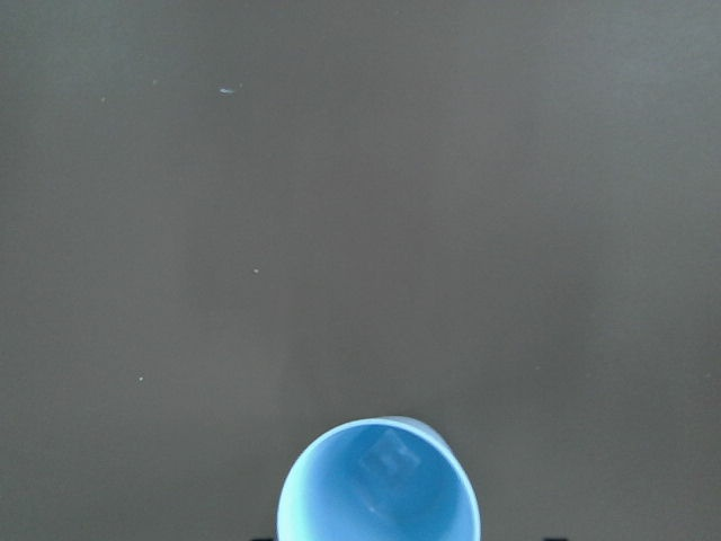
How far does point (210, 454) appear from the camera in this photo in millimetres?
293

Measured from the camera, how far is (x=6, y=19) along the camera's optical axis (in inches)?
14.27

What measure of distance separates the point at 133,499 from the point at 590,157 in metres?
0.317

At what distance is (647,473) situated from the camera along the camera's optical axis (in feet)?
0.825

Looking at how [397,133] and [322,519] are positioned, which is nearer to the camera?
[322,519]

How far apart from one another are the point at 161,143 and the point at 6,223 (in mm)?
119

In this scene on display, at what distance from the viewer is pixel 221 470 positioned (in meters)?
0.290

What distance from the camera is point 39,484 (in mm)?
310

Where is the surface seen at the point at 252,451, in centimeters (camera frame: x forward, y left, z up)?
(28.9, 6.0, -10.1)

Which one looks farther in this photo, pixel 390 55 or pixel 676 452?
pixel 390 55

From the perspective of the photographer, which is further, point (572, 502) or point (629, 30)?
point (629, 30)

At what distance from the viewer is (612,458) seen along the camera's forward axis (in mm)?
255

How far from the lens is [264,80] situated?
12.51 inches

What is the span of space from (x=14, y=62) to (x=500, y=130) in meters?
0.330

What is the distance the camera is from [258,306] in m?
0.299

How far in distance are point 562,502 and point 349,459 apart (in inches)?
4.22

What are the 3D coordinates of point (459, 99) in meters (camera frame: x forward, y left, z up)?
(0.294, -0.055, 0.095)

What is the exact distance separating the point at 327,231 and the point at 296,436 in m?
0.115

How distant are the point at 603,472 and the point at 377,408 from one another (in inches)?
4.53

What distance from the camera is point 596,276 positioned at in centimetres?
26.8

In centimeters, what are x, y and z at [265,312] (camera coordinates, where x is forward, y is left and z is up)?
(29.8, 5.5, -2.5)

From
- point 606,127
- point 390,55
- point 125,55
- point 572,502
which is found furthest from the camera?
point 125,55

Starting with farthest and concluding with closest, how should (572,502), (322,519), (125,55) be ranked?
(125,55)
(572,502)
(322,519)
